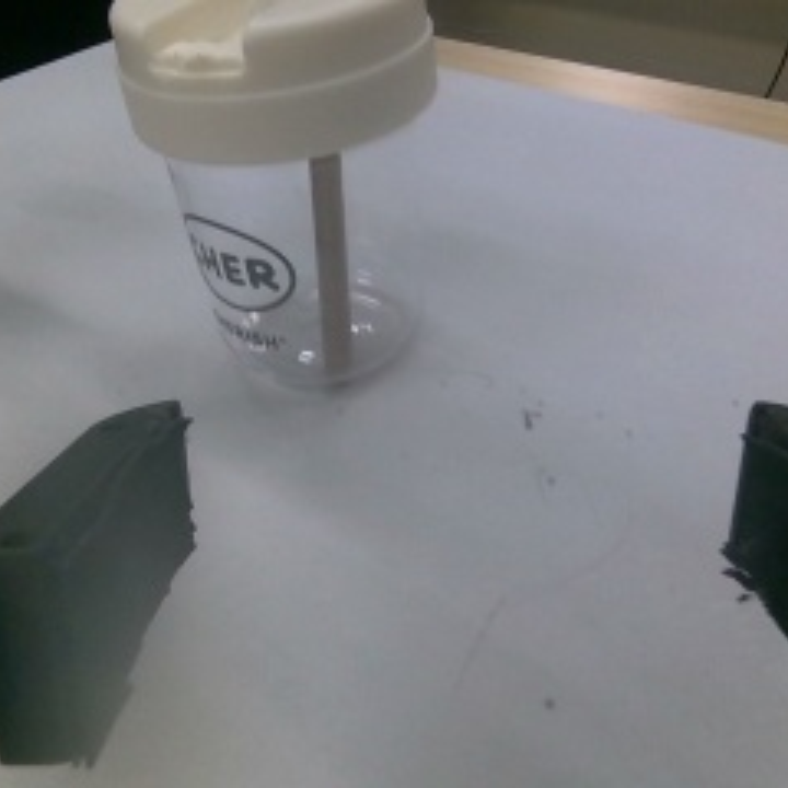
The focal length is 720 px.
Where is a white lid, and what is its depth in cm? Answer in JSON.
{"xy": [264, 80], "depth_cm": 15.6}
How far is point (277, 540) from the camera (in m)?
0.195
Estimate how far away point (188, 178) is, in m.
0.187
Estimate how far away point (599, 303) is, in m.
0.258
